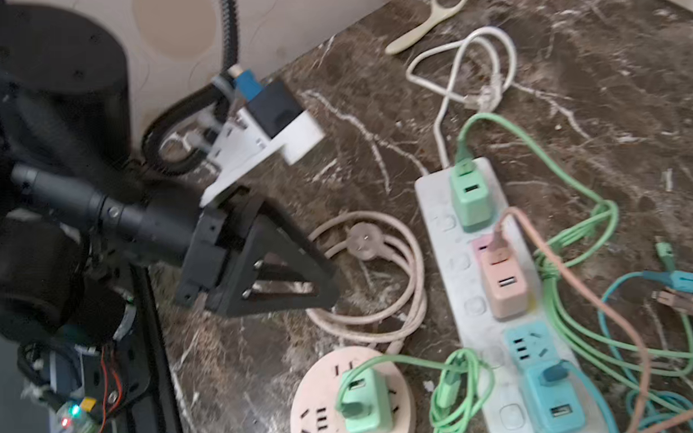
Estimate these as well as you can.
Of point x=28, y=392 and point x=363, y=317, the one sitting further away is point x=28, y=392.
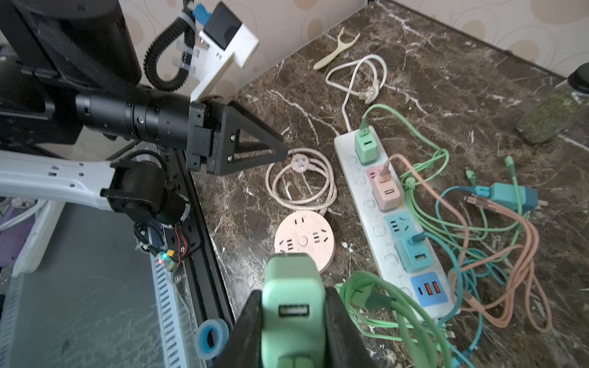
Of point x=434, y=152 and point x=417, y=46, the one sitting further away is point x=417, y=46.
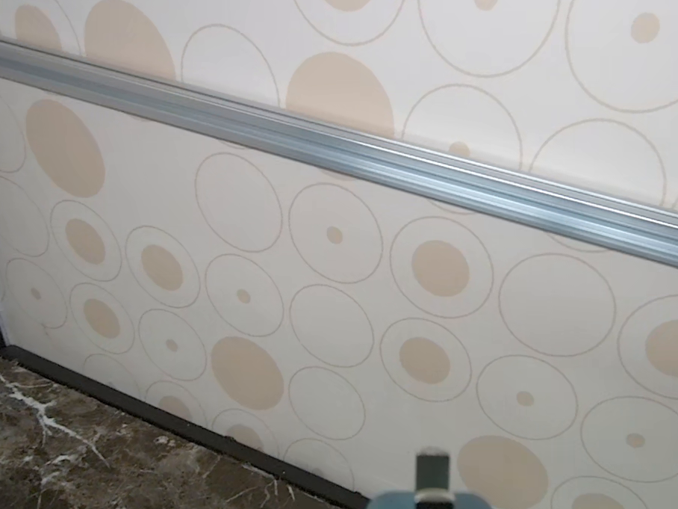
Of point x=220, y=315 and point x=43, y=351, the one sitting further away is point x=43, y=351.
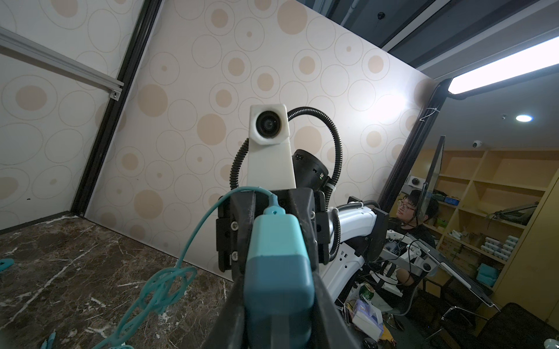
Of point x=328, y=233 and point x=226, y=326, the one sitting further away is point x=328, y=233.
